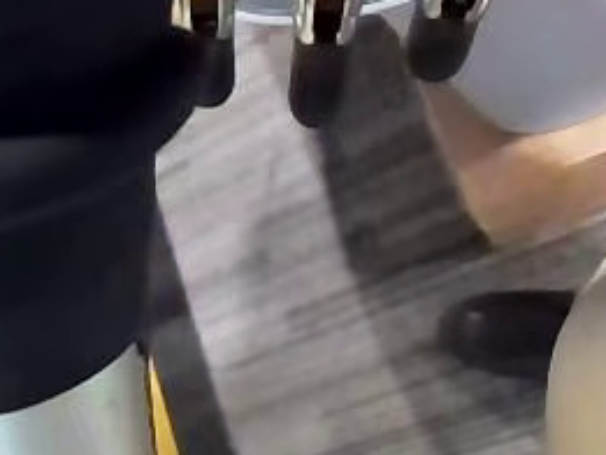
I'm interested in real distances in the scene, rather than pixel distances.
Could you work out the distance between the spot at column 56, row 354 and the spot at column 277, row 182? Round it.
~26 in.
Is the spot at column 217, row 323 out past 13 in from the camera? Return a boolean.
True
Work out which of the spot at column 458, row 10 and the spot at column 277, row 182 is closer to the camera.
The spot at column 458, row 10.
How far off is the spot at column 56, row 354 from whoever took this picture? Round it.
~2 in.
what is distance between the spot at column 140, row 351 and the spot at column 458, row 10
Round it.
~5 in.
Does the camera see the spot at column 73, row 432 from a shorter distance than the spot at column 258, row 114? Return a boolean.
True
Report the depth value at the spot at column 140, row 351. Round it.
~3 in.
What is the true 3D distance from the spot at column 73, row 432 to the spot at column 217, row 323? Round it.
~25 in.
